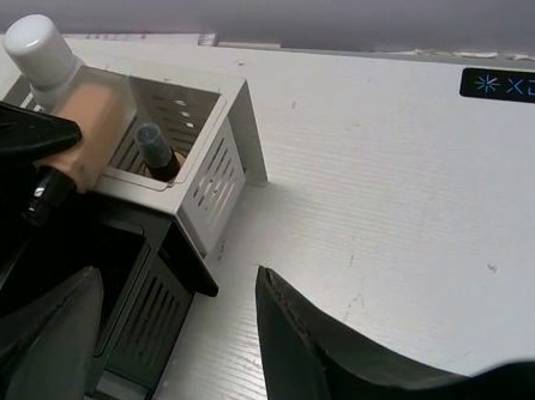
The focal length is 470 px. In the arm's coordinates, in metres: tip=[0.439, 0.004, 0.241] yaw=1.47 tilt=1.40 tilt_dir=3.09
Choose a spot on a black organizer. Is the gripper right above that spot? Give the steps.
Black organizer: at (162, 253)
Spot straight below the gripper: (264, 398)
Error right in the picture ≈ -0.045 m
Error up in the picture ≈ 0.069 m
Picture right, in the arm's axes = (cos(yaw), sin(yaw)) = (cos(1.47), sin(1.47)) = (0.101, 0.995)
Picture up, in the arm's axes = (-sin(yaw), cos(yaw)) = (-0.995, 0.101)
Move = error right * picture right + error up * picture up = -0.045 * (0.101, 0.995) + 0.069 * (-0.995, 0.101) = (-0.073, -0.038) m
Goal = tip + move = (0.439, 0.004) + (-0.073, -0.038) = (0.366, -0.034) m
Length of the move = sqrt((-0.073)^2 + (-0.038)^2) = 0.082 m
Lined up (within 0.02 m)? 0.082 >= 0.02, so no
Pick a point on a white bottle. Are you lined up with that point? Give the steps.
White bottle: at (36, 47)
Spot straight below the gripper: (264, 398)
Error right in the picture ≈ -0.108 m
Error up in the picture ≈ 0.180 m
Picture right, in the arm's axes = (cos(yaw), sin(yaw)) = (cos(1.47), sin(1.47)) = (0.101, 0.995)
Picture up, in the arm's axes = (-sin(yaw), cos(yaw)) = (-0.995, 0.101)
Move = error right * picture right + error up * picture up = -0.108 * (0.101, 0.995) + 0.180 * (-0.995, 0.101) = (-0.190, -0.089) m
Goal = tip + move = (0.439, 0.004) + (-0.190, -0.089) = (0.249, -0.085) m
Length of the move = sqrt((-0.190)^2 + (-0.089)^2) = 0.210 m
Lined up (within 0.02 m)? 0.210 >= 0.02, so no
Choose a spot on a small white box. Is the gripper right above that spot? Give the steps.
Small white box: at (202, 109)
Spot straight below the gripper: (264, 398)
Error right in the picture ≈ -0.020 m
Error up in the picture ≈ 0.177 m
Picture right, in the arm's axes = (cos(yaw), sin(yaw)) = (cos(1.47), sin(1.47)) = (0.101, 0.995)
Picture up, in the arm's axes = (-sin(yaw), cos(yaw)) = (-0.995, 0.101)
Move = error right * picture right + error up * picture up = -0.020 * (0.101, 0.995) + 0.177 * (-0.995, 0.101) = (-0.178, -0.002) m
Goal = tip + move = (0.439, 0.004) + (-0.178, -0.002) = (0.261, 0.002) m
Length of the move = sqrt((-0.178)^2 + (-0.002)^2) = 0.178 m
Lined up (within 0.02 m)? 0.178 >= 0.02, so no
